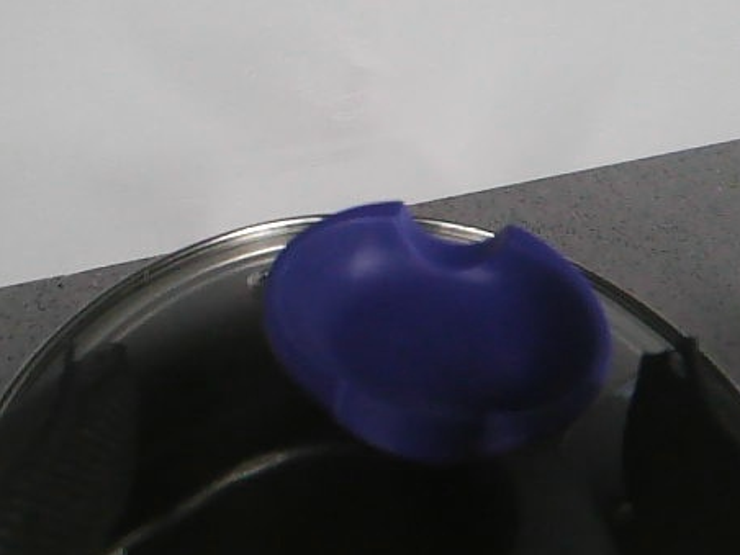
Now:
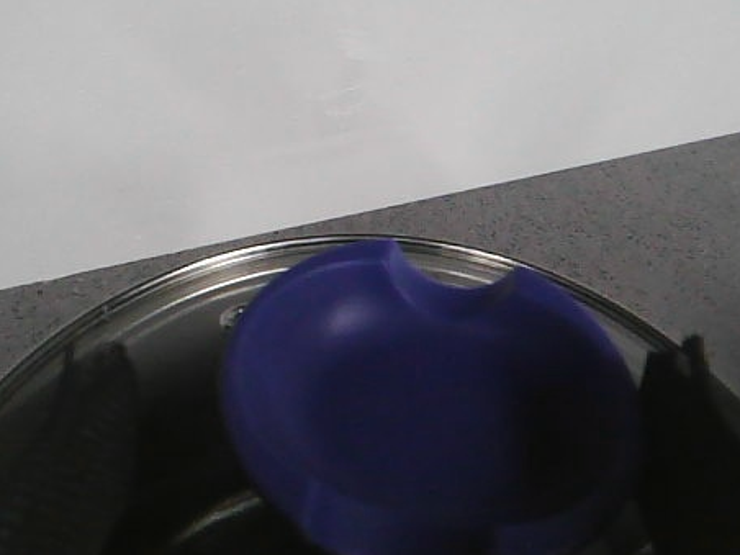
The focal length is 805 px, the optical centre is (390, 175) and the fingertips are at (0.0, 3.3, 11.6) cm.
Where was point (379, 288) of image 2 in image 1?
[390, 242]
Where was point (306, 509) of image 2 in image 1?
[337, 400]
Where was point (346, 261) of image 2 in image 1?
[363, 217]
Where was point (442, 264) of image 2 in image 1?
[444, 232]
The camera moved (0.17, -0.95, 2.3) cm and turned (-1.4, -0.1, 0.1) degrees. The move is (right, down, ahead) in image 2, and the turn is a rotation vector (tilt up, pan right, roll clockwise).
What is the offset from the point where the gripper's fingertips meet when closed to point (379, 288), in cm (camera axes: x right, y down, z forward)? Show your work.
Same point in image 1: (390, 242)
Lens distortion: small
With the camera's turn undone = (390, 242) rotated by (1.4, 0.1, -0.1) degrees = (392, 222)
Parallax in y = 222 - 288 = -66 px
Pixels from centre = 222 - 175 = 47 px
Depth = (focal length × move down - pixels from centre × move ahead) / parallax = (805 × (-0.95) - 47 × 2.3) / (-66) = (-764.75 - 108.1) / (-66) = -872.85 / (-66) = 13.2 cm
Right of the camera = (x - centre x) × depth / focal length = (379 - 390) × 13.2 / 805 = -0.2 cm
Down from the camera = (y - centre y) × depth / focal length = (288 - 175) × 13.2 / 805 = 1.9 cm
Offset = (right, down, depth) - fingertips = (-0.2, 1.9, 13.2) - (0.0, 3.3, 11.6) = (-0.2, -1.4, 1.6) cm
Between the fingers? no
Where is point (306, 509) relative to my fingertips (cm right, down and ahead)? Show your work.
Same point in image 1: (337, 400)
Lens distortion: small
With the camera's turn undone = (337, 400) rotated by (1.4, 0.1, -0.1) degrees = (339, 379)
Parallax in y = 379 - 509 = -130 px
Pixels from centre = 379 - 175 = 204 px
Depth = (focal length × move down - pixels from centre × move ahead) / parallax = (805 × (-0.95) - 204 × 2.3) / (-130) = (-764.75 - 469.2) / (-130) = -1233.95 / (-130) = 9.5 cm
Right of the camera = (x - centre x) × depth / focal length = (306 - 390) × 9.5 / 805 = -1.0 cm
Down from the camera = (y - centre y) × depth / focal length = (509 - 175) × 9.5 / 805 = 3.9 cm
Offset = (right, down, depth) - fingertips = (-1.0, 3.9, 9.5) - (0.0, 3.3, 11.6) = (-1.0, 0.6, -2.1) cm
Between the fingers? yes
